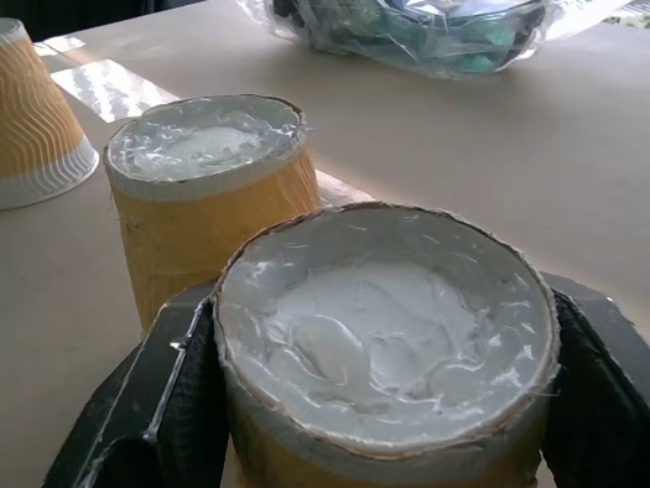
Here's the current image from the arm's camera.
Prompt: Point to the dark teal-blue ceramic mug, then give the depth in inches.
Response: Not in frame

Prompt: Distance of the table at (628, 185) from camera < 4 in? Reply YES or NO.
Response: NO

